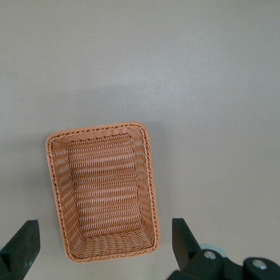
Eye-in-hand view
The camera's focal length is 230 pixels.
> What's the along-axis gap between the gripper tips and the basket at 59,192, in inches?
14.3
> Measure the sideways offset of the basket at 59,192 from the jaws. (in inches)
left 5.2
